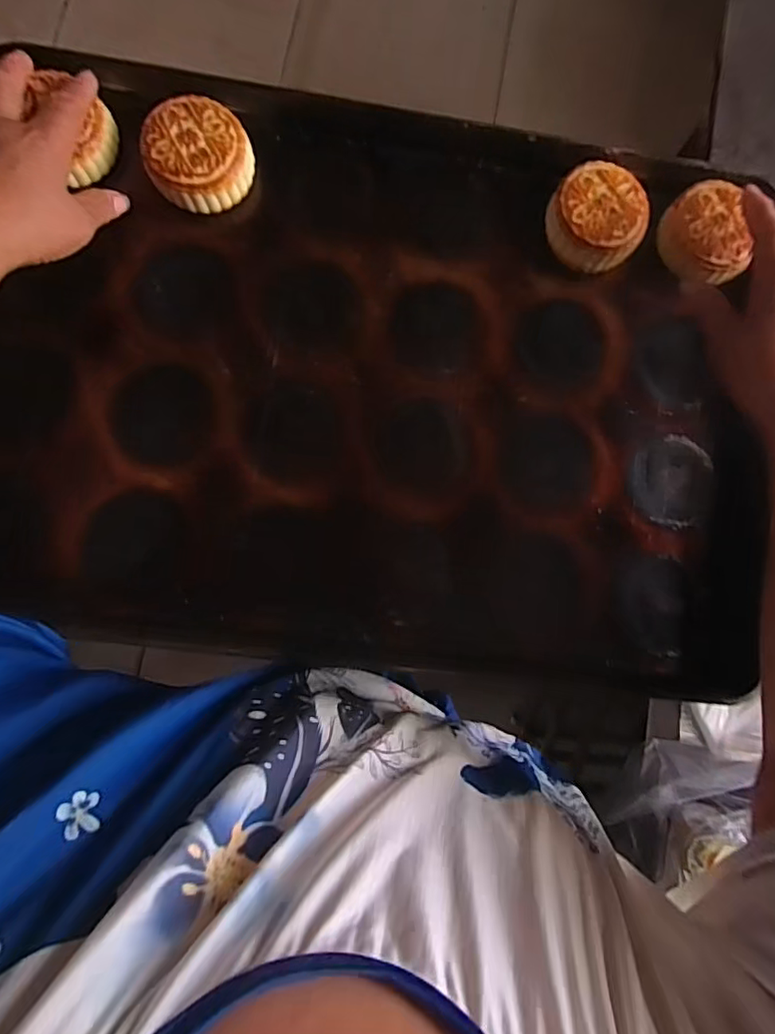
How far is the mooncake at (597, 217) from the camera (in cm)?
41.1
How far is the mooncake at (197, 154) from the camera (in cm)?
38.9
